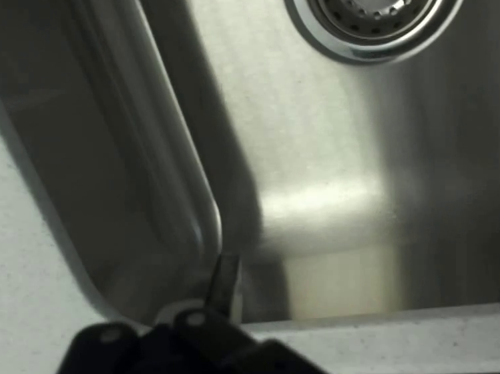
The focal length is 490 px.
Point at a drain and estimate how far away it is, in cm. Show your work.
Position in the image: (370, 11)
Edge pixels: (292, 13), (454, 13)
Span in the image = 454 − 292 = 162 px
Physical span ≈ 11.1 cm
Depth = focal length × physical span ÷ span in the image = 490 × 11.1 ÷ 162 = 33.6 cm
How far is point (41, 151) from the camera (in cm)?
28.4
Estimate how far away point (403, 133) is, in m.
0.361
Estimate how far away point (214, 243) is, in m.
0.406
